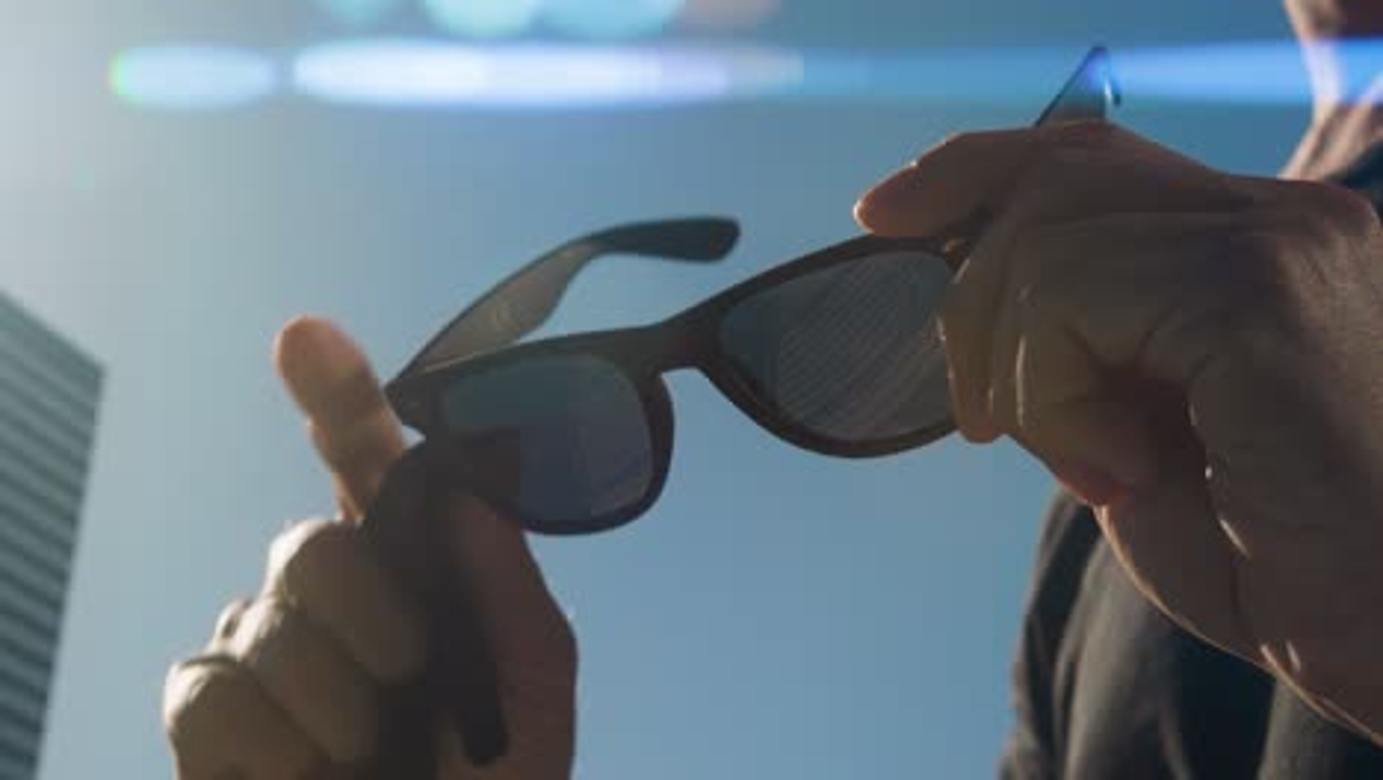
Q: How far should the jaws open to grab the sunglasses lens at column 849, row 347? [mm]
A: 46 mm.
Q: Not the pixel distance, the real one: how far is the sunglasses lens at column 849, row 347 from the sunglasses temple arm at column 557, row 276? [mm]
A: 77 mm.
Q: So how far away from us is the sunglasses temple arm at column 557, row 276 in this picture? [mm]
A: 536 mm.
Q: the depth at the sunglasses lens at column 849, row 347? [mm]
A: 500 mm.
